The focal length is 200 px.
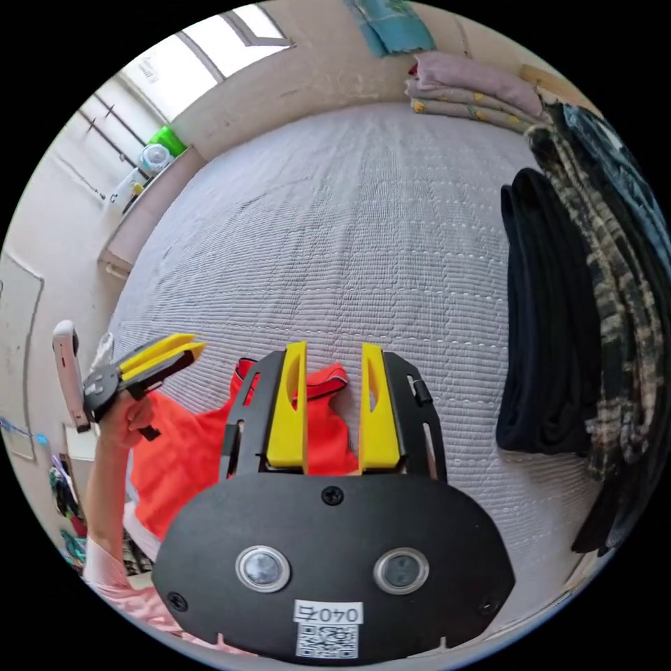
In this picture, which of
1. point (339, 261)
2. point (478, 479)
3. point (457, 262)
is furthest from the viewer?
point (339, 261)

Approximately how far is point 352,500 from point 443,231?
13.94 inches

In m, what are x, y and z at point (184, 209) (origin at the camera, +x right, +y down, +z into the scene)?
(-0.863, -0.761, 0.756)

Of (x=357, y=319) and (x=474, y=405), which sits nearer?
(x=474, y=405)

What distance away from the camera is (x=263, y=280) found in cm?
35.2

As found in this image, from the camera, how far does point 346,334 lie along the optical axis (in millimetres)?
267

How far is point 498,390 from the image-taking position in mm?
189

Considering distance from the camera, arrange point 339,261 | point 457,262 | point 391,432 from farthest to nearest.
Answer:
point 339,261 → point 457,262 → point 391,432

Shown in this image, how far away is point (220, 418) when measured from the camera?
28.1cm

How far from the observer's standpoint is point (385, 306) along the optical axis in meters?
0.260

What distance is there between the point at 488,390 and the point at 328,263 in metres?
0.297

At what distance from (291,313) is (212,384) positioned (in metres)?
0.209

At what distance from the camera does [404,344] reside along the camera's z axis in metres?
0.238

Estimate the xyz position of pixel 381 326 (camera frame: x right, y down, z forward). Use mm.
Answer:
(59, -23, 255)

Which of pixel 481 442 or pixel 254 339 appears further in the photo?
pixel 254 339

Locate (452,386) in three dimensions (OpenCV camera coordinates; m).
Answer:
(0.138, 0.051, 0.208)

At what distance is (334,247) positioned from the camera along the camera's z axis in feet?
1.041

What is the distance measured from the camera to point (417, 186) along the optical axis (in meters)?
0.304

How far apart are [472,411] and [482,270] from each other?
19.5 cm

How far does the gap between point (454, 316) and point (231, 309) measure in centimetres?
39.2

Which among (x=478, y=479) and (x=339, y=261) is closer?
(x=478, y=479)

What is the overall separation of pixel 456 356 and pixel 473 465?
13.7cm

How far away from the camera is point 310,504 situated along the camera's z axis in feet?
0.137
